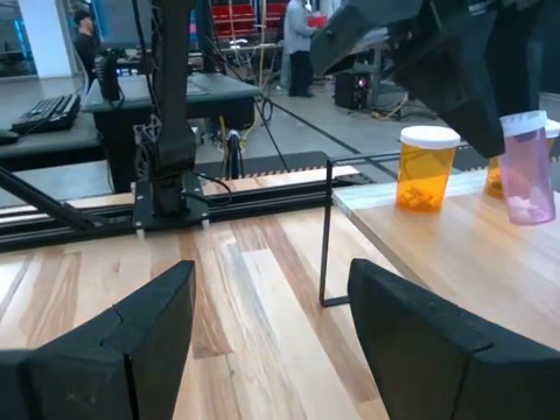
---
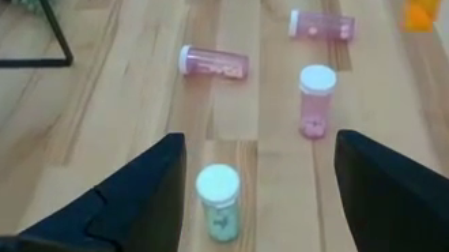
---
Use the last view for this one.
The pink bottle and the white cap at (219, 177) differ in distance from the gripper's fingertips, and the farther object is the pink bottle.
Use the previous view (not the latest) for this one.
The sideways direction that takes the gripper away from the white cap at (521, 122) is left.
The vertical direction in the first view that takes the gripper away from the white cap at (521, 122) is down.
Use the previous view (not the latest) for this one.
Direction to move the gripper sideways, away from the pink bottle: left.
